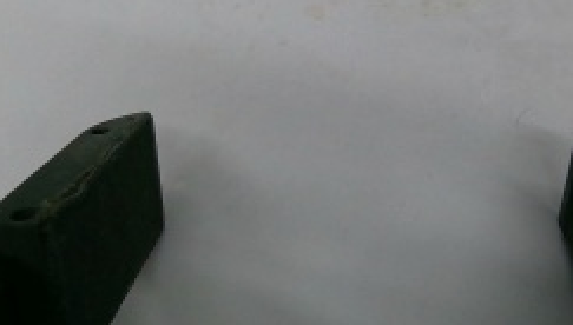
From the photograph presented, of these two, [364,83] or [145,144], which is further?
[364,83]

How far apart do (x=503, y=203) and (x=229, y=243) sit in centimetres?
5.5

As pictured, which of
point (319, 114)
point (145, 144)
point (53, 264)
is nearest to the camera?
point (53, 264)

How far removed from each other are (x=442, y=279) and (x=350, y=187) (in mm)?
25

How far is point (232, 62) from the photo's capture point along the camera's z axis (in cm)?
11.6

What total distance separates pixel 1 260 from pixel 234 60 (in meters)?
0.07

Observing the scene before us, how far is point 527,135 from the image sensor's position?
10.6 centimetres

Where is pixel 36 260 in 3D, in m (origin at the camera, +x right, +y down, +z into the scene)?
(-0.030, 0.012, 0.064)

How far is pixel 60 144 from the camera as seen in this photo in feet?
0.33

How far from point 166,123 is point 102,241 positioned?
41 mm

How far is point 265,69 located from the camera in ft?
0.38

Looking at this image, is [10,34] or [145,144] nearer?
[145,144]

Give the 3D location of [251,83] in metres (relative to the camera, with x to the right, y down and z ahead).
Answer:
(-0.008, -0.018, 0.114)

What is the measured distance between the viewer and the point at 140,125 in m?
0.09

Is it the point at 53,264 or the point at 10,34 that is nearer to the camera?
the point at 53,264

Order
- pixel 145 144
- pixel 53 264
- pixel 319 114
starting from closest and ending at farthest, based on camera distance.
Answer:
1. pixel 53 264
2. pixel 145 144
3. pixel 319 114

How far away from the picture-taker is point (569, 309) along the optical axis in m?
0.09

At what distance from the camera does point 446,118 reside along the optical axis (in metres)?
0.11

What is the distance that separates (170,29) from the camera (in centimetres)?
12.0

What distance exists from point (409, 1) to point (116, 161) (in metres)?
0.08

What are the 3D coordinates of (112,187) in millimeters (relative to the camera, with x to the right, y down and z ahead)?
(-25, 3, 77)

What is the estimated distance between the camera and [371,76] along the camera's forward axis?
113 mm

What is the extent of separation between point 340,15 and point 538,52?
4.7 centimetres
